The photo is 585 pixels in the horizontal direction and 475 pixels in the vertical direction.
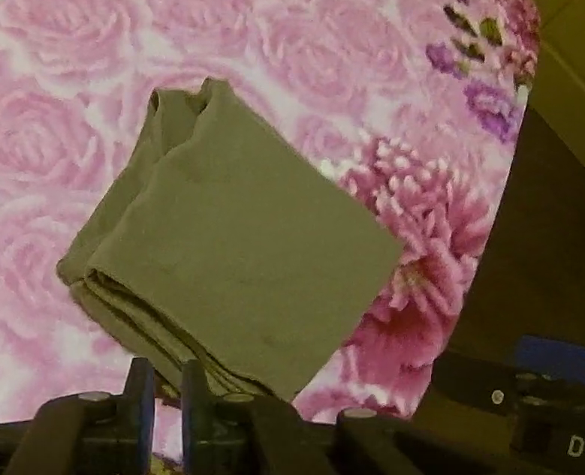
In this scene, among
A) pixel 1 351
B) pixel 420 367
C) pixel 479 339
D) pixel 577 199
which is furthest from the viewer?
pixel 577 199

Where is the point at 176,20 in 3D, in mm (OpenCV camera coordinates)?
(-103, -206, 493)

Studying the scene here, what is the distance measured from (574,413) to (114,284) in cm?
27.9

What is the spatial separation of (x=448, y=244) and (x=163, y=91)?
0.295 m

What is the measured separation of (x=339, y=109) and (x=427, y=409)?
80.7 centimetres

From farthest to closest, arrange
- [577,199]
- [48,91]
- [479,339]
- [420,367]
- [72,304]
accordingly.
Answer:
1. [577,199]
2. [479,339]
3. [420,367]
4. [48,91]
5. [72,304]

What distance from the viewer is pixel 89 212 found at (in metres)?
0.377

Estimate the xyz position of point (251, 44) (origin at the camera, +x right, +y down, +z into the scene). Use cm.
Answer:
(-3.5, -18.6, 51.8)

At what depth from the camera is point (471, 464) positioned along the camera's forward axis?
0.259 ft

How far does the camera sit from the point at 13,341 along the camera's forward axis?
0.318m

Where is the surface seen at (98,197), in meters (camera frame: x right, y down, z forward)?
(-0.139, -0.029, 0.386)

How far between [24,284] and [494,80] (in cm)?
62.0

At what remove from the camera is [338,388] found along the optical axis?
407 millimetres

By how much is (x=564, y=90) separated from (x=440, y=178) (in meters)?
1.460

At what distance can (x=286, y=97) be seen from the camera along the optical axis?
507 mm

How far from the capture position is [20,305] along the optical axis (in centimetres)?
33.0

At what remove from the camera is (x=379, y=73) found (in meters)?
0.584

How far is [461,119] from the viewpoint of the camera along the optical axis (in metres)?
0.615

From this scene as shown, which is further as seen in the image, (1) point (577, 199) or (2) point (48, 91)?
(1) point (577, 199)

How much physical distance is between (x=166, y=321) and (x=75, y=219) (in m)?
0.100

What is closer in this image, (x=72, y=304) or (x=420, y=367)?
(x=72, y=304)

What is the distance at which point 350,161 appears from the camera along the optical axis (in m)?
0.508

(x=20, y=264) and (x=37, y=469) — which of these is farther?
(x=20, y=264)
